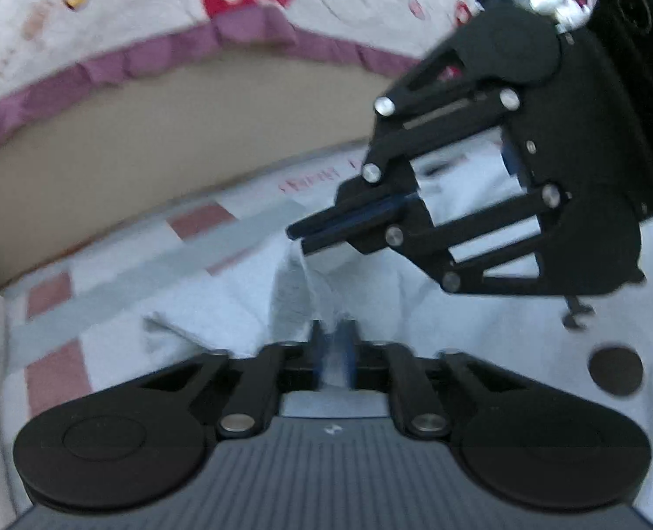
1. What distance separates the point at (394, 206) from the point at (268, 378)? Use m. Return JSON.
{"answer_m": 0.081}
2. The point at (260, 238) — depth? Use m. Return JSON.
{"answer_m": 0.362}
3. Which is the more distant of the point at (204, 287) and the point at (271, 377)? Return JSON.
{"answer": "point at (204, 287)"}
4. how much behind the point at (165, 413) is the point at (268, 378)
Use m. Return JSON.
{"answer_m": 0.022}
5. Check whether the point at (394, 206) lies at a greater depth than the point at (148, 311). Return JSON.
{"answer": false}
